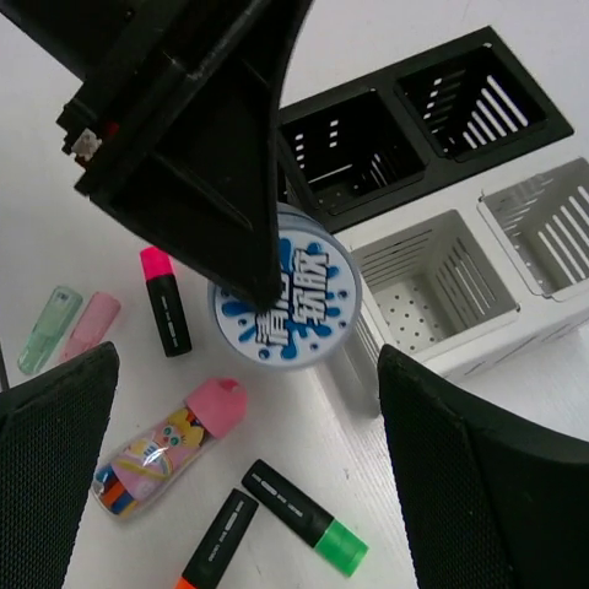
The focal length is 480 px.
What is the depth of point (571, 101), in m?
0.474
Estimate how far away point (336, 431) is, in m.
0.391
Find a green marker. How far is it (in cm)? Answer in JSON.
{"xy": [63, 306], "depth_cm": 43.9}
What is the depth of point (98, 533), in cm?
38.3
